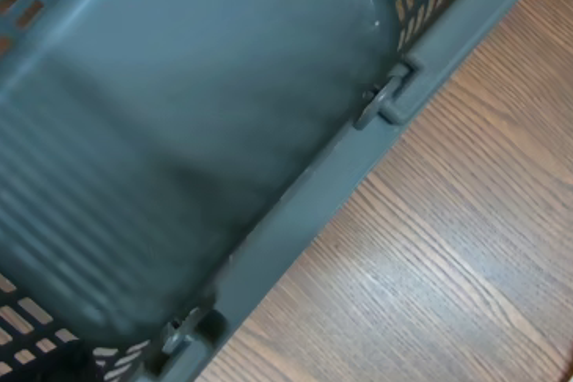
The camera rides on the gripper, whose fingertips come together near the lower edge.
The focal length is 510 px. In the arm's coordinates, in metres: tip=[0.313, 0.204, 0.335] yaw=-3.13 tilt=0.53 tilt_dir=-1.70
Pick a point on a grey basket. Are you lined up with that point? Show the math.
Grey basket: pixel (145, 74)
Where the gripper would land: (315, 259)
Gap right in the image ≈ -0.135 m
Gap up in the image ≈ 0.145 m
Image right, in the arm's axes = (cos(yaw), sin(yaw)) = (cos(-3.13), sin(-3.13)) = (-1.000, -0.012)
Image up, in the arm's axes = (-sin(yaw), cos(yaw)) = (0.012, -1.000)
Move = gap right × image right + gap up × image up = -0.135 × (-1.000, -0.012) + 0.145 × (0.012, -1.000) = (0.137, -0.143) m
Target = tip + move = (0.313, 0.204) + (0.137, -0.143) = (0.450, 0.061) m
Distance to move = √(0.137² + (-0.143)²) = 0.198 m
Lined up (within 0.02 m)? 0.198 ≥ 0.02, so no
